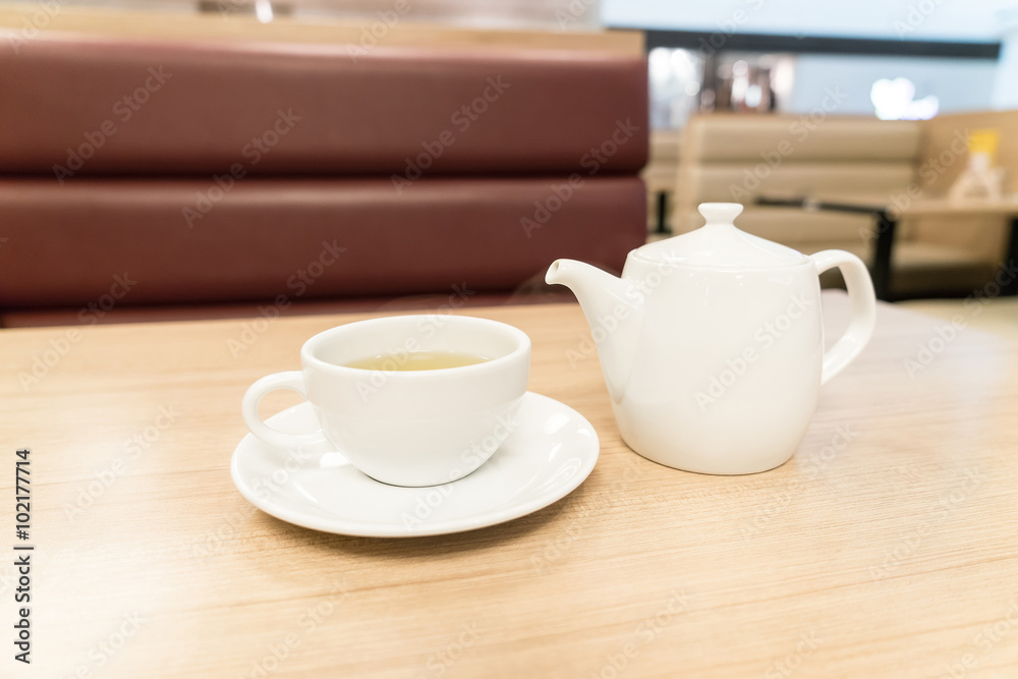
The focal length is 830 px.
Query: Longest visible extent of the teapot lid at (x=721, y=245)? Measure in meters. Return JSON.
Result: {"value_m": 0.077}
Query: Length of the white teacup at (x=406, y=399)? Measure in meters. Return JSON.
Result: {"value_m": 0.118}
